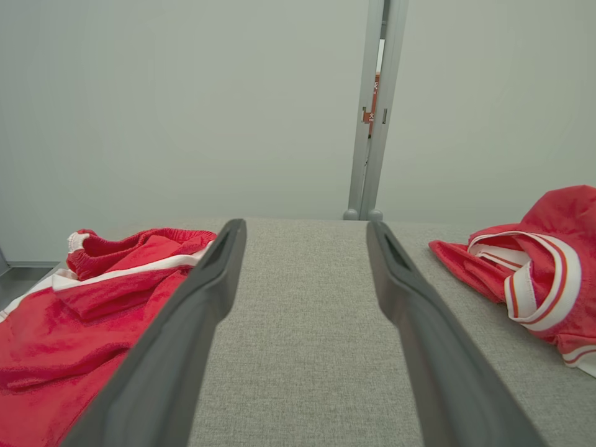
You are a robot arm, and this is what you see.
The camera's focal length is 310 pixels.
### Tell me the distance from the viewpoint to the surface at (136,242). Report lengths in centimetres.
34.0 cm

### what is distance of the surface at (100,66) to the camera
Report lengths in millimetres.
616 mm

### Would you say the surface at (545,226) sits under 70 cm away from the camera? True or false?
True

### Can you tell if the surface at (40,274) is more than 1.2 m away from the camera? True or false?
False

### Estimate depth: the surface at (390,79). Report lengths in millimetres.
654 mm

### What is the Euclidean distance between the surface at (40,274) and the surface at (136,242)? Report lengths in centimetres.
76.1 cm

